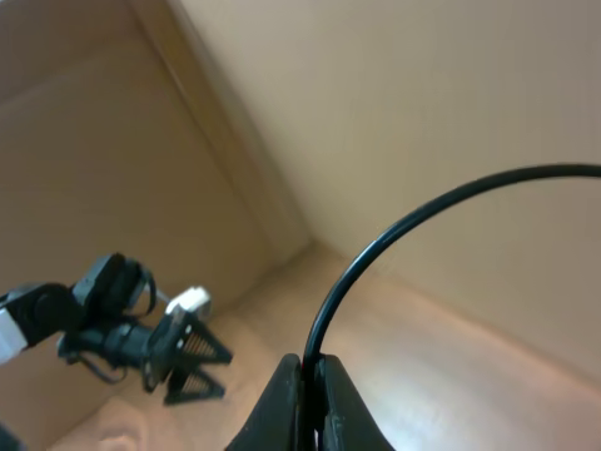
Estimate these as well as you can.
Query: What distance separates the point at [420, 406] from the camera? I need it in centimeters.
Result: 56.9
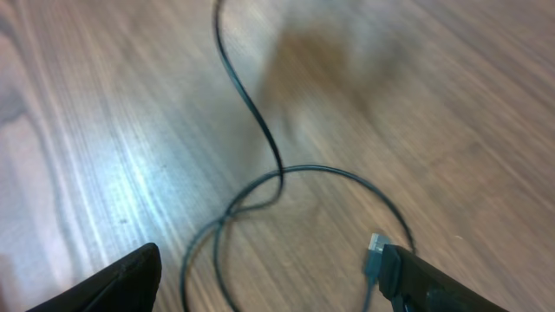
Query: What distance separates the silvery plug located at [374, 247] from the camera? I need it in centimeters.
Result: 20.3
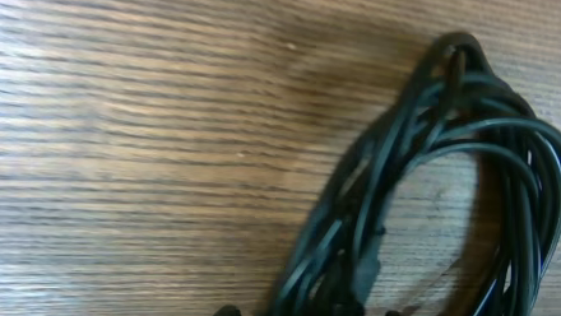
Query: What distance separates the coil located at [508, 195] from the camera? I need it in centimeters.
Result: 13.0
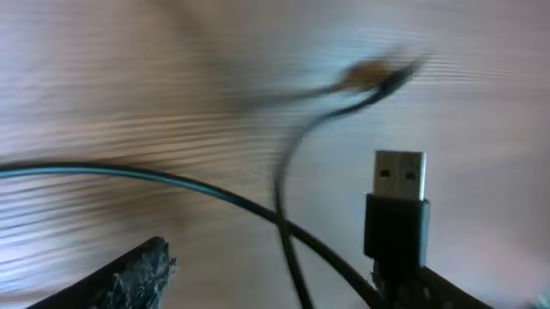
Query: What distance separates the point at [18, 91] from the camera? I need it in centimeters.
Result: 7.6
